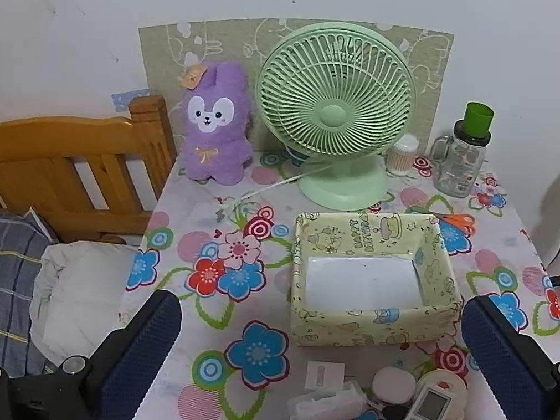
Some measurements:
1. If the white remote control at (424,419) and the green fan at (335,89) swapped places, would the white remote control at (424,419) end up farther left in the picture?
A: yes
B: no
A: yes
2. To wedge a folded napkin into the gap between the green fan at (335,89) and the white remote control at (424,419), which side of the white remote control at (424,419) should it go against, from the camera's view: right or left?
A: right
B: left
B: left
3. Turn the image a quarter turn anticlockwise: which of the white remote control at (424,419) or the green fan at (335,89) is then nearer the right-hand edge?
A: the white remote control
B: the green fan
A: the white remote control
